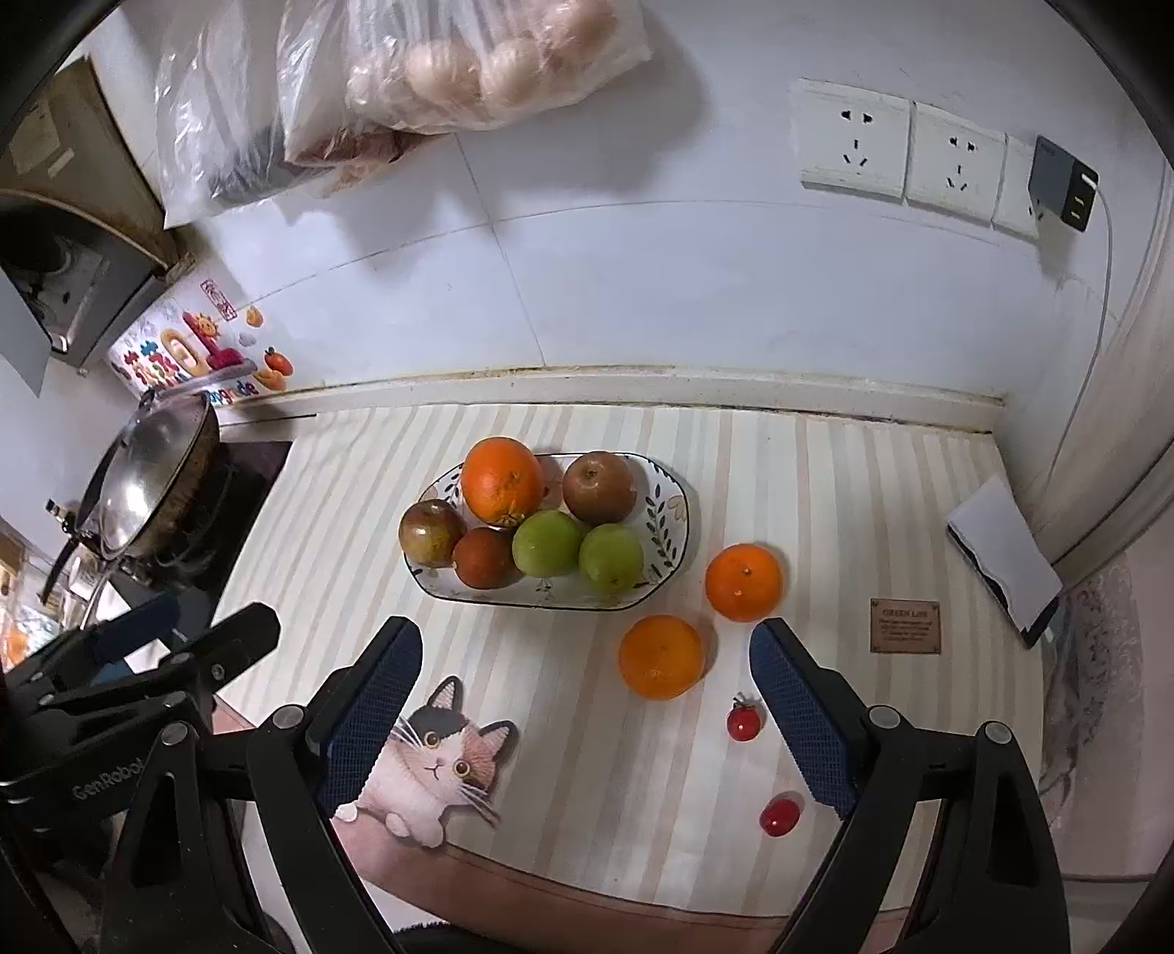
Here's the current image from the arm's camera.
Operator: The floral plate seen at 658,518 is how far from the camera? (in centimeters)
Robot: 40.9cm
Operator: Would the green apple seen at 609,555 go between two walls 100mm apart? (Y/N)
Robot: Y
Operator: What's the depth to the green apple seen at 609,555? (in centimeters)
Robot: 34.8cm
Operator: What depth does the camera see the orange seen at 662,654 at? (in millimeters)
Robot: 305mm
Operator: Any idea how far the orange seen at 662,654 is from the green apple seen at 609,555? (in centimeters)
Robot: 8.7cm
